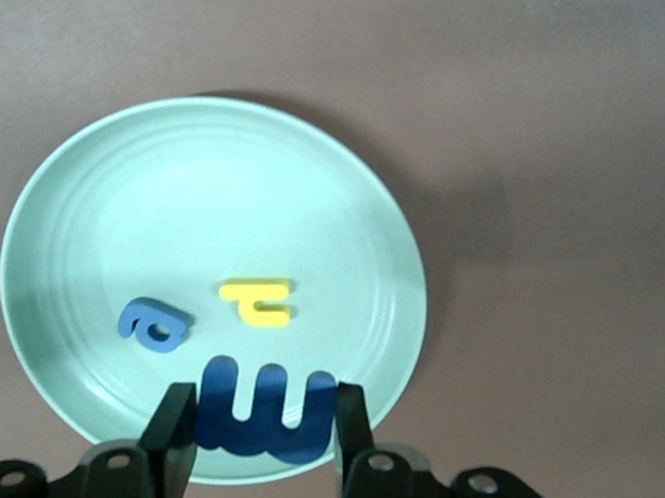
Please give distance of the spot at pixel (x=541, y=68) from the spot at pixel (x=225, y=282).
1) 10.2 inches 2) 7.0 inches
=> 2
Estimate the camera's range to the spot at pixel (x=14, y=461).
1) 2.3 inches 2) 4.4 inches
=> 2
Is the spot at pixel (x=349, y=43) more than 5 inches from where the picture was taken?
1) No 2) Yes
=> 2
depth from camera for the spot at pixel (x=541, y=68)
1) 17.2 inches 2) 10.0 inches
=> 2
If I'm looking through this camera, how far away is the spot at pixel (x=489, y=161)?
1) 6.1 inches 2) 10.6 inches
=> 2
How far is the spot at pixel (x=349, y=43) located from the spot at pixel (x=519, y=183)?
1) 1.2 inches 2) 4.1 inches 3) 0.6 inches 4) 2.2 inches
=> 2
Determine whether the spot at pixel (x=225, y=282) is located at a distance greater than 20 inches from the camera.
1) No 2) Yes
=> 1
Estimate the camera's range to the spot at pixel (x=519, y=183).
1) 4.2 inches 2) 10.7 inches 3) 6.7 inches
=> 2
